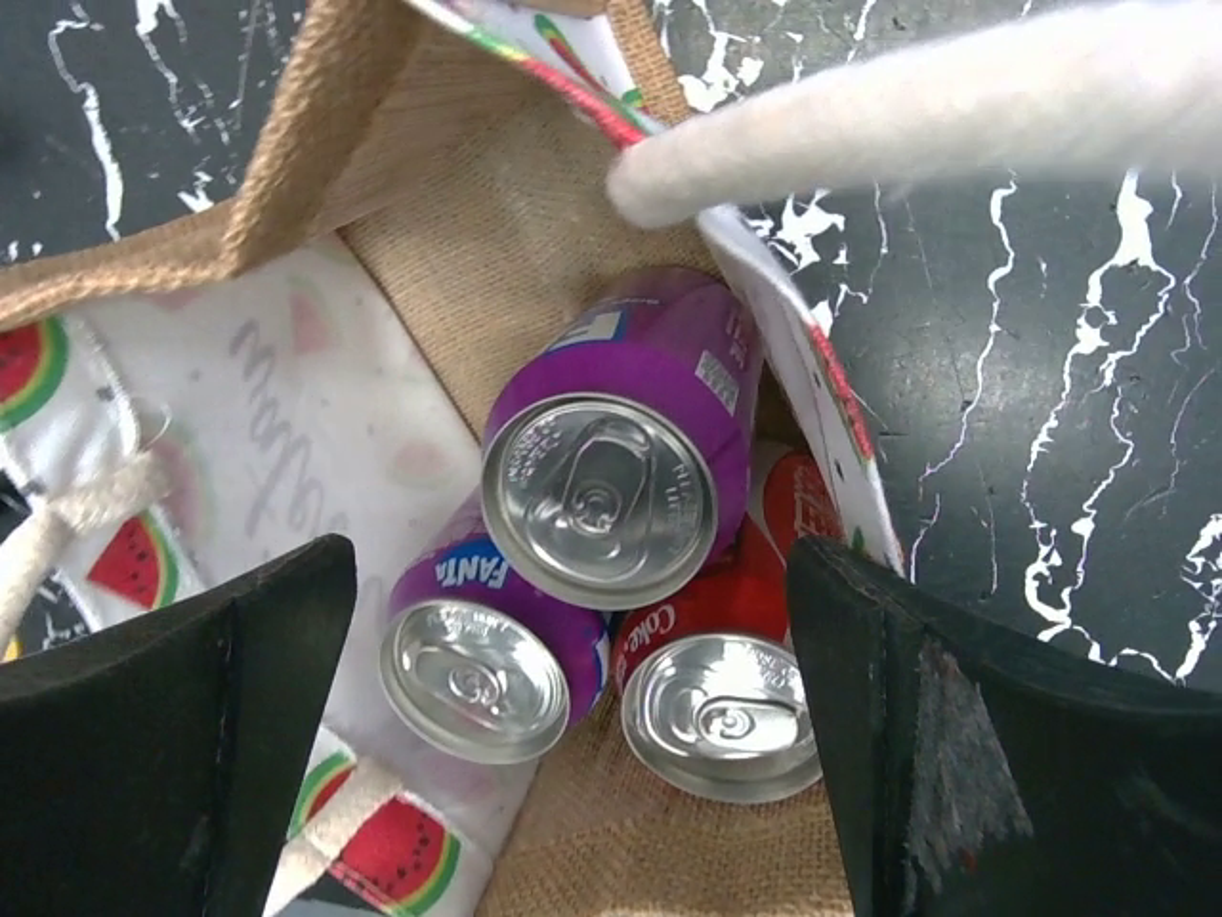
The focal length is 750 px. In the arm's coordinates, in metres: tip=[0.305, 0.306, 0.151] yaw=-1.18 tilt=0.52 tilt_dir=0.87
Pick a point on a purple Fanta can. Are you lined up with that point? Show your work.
Purple Fanta can: pixel (617, 438)
Going straight down, the gripper lands at: (598, 502)
Gap right in the image ≈ 0.003 m
Gap up in the image ≈ 0.015 m
Image right, in the arm's axes = (cos(yaw), sin(yaw)) = (cos(-1.18), sin(-1.18)) = (0.381, -0.925)
Image up, in the arm's axes = (-sin(yaw), cos(yaw)) = (0.925, 0.381)
Move = gap right × image right + gap up × image up = 0.003 × (0.381, -0.925) + 0.015 × (0.925, 0.381) = (0.015, 0.003) m
Target = tip + move = (0.305, 0.306) + (0.015, 0.003) = (0.320, 0.309) m
Distance to move = √(0.015² + 0.003²) = 0.015 m
Lined up (within 0.02 m)? 0.015 < 0.02, so yes
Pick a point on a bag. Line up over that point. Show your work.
Bag: pixel (455, 172)
Going straight down, the gripper lands at: (598, 502)
Gap right in the image ≈ -0.077 m
Gap up in the image ≈ 0.062 m
Image right, in the arm's axes = (cos(yaw), sin(yaw)) = (cos(-1.18), sin(-1.18)) = (0.381, -0.925)
Image up, in the arm's axes = (-sin(yaw), cos(yaw)) = (0.925, 0.381)
Move = gap right × image right + gap up × image up = -0.077 × (0.381, -0.925) + 0.062 × (0.925, 0.381) = (0.028, 0.095) m
Target = tip + move = (0.305, 0.306) + (0.028, 0.095) = (0.333, 0.401) m
Distance to move = √(0.028² + 0.095²) = 0.099 m
Lined up before moving (within 0.02 m)? 0.099 ≥ 0.02, so no
